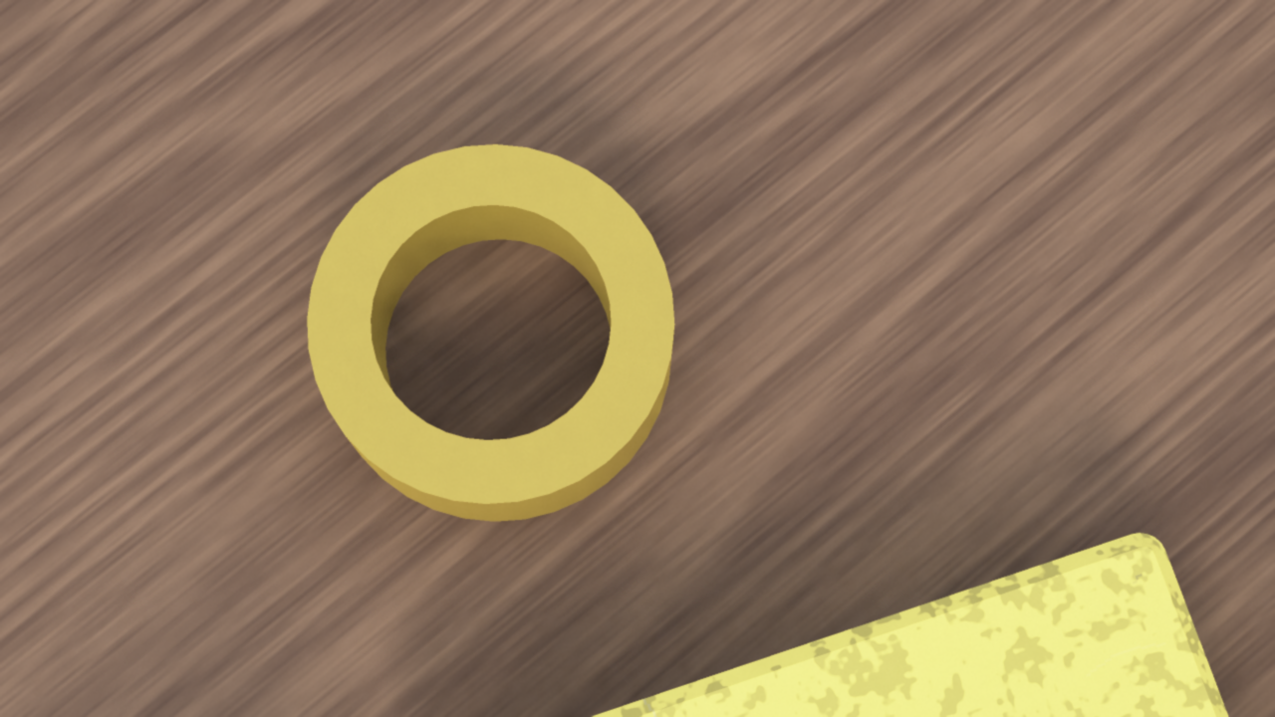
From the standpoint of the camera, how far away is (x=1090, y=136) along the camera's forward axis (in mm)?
327

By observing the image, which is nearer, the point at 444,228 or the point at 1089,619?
the point at 1089,619

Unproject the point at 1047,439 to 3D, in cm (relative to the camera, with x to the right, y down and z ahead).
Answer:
(5.7, 1.1, 31.9)

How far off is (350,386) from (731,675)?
0.06 meters

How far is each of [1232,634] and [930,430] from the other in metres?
0.05

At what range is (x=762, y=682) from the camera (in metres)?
0.28

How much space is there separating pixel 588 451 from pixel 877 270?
0.175 ft

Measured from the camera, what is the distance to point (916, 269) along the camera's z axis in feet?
1.06

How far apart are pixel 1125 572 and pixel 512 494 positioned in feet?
0.26

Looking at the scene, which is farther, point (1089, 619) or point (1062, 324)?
point (1062, 324)

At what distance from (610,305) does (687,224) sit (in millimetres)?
27

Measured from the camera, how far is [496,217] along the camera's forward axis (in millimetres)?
312

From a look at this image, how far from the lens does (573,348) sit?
321 mm

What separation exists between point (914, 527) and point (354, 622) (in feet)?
0.26

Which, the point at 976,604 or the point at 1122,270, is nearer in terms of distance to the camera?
the point at 976,604

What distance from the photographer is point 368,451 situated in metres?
0.30

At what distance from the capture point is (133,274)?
1.060 ft

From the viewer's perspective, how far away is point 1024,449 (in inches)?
12.55

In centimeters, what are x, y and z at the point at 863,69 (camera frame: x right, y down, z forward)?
(3.3, -4.2, 32.9)

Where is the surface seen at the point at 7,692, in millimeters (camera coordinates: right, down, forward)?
(-86, 46, 312)

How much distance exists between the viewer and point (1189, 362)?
12.64 inches
